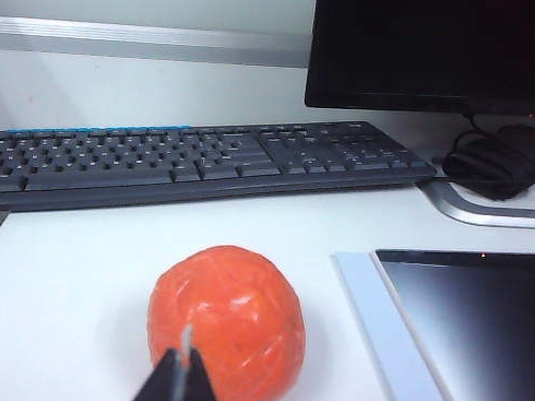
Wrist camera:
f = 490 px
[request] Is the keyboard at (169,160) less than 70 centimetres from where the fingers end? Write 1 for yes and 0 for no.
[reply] 1
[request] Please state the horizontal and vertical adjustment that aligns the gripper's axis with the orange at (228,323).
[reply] Move 0.7 centimetres to the right and 8.2 centimetres down.
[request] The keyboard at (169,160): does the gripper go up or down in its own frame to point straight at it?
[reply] Move the gripper down.
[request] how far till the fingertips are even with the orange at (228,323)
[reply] 8.9 centimetres ahead.
